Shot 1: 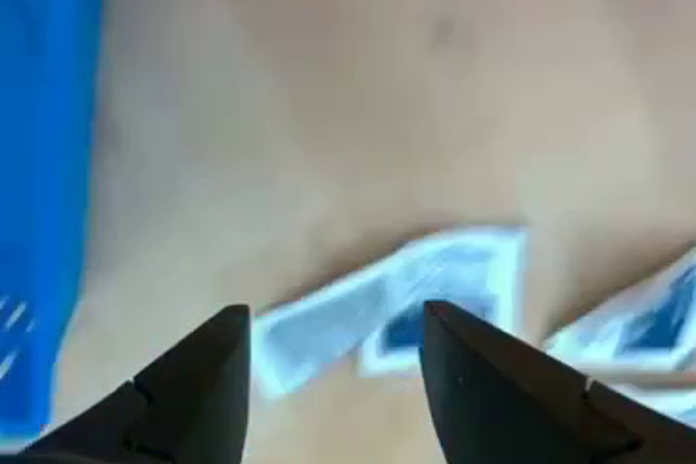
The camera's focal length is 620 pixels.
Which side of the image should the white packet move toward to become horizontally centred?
left
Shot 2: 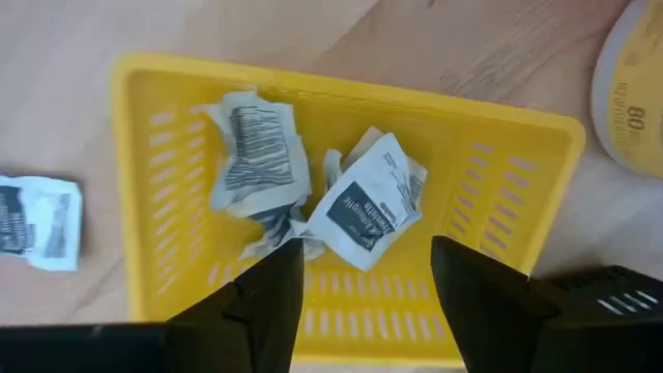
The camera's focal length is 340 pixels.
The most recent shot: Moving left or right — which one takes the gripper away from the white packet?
right
